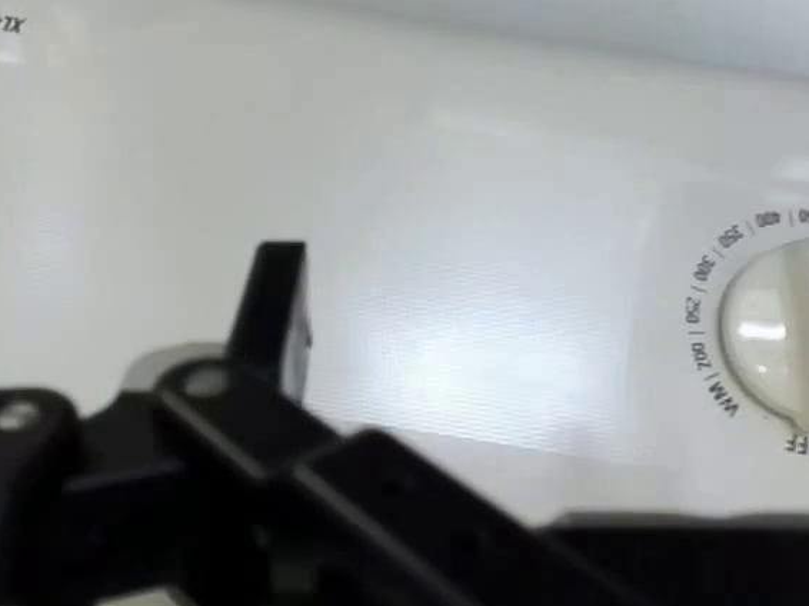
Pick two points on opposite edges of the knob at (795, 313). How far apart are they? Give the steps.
True size ≈ 5.0 cm
Opposite edges: (784, 418), (803, 240)
Size in pixels = √((803 - 784)² + (418 - 240)²) = 179 px
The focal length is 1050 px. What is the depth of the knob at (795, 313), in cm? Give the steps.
Distance = focal length × true size / size in pixels = 1050 × 5.0 / 179 = 29.3 cm
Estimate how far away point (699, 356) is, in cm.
29.9
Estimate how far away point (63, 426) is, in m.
0.106
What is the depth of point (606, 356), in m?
0.300
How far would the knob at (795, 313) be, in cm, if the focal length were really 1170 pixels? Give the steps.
Distance = focal length × true size / size in pixels = 1170 × 5.0 / 179 = 32.7 cm
